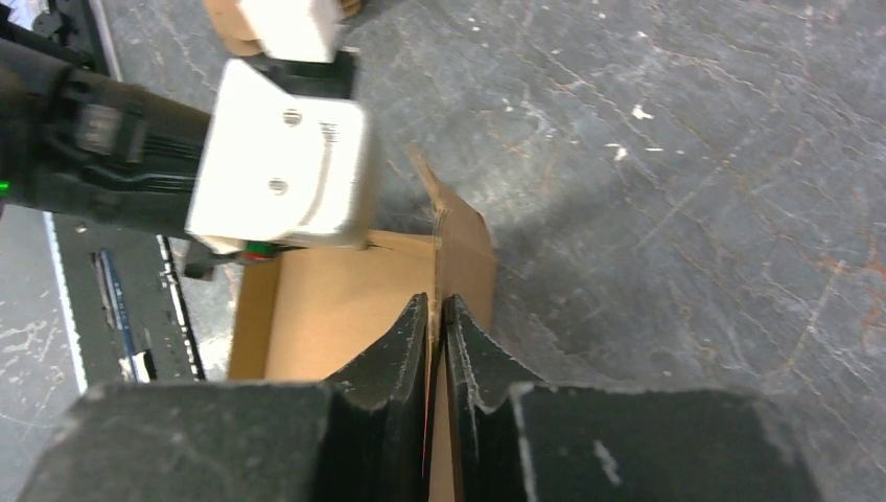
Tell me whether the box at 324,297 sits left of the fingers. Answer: yes
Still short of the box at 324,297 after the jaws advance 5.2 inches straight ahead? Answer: no
